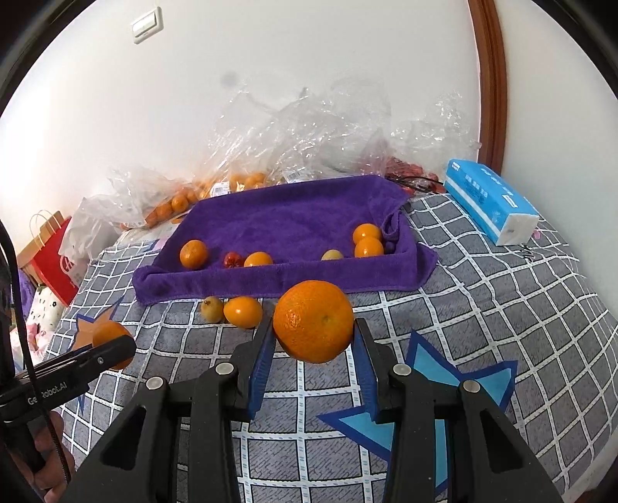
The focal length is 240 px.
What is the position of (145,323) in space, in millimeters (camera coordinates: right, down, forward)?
(-213, 75, 240)

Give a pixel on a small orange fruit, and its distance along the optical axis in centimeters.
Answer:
(243, 312), 21.5 centimeters

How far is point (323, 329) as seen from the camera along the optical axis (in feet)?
0.329

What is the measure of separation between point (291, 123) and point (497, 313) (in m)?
0.449

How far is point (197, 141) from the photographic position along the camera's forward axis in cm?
46.3

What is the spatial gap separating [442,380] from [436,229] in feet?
0.694

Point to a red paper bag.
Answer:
(54,259)

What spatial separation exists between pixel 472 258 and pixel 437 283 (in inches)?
2.49

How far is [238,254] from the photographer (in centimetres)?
28.3

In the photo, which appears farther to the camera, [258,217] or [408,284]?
[258,217]

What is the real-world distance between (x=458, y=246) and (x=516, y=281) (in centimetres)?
8.9

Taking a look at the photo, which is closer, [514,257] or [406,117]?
[514,257]

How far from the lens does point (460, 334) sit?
0.179 m

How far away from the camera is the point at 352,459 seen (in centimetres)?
12.1

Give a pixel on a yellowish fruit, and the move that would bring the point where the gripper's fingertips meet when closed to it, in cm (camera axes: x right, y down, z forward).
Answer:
(211,308), offset (-10.5, 1.0, 9.7)

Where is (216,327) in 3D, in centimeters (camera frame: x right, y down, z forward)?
(-10.2, 6.8, 23.1)

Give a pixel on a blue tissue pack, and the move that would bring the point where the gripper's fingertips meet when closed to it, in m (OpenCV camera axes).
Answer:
[491,201], offset (0.233, -0.118, 0.113)

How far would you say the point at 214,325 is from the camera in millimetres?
234

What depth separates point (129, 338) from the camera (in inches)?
5.42

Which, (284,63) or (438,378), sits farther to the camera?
(284,63)

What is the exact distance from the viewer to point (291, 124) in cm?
40.0

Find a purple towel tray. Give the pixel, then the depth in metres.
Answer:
[294,217], 0.360 metres
